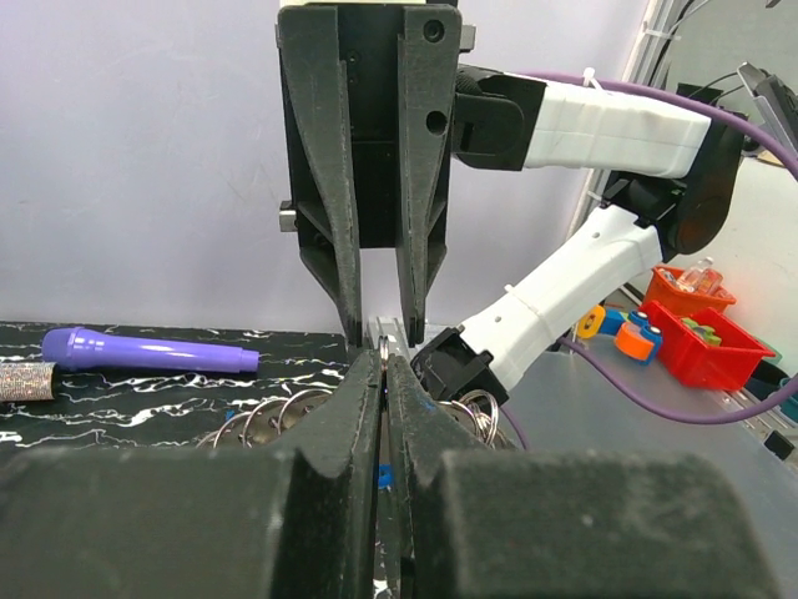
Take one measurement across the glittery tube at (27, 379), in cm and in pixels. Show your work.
Physical span ≈ 3.8 cm
Edge pixels: (27, 363), (27, 401)
Span in the image = 401 - 363 = 38 px
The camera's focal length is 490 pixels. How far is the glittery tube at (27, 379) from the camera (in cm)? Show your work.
Depth = focal length × physical span / span in the image = 490 × 3.8 / 38 = 49.0 cm
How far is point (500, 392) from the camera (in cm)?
44.7
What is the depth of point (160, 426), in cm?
50.6
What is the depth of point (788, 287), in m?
2.100
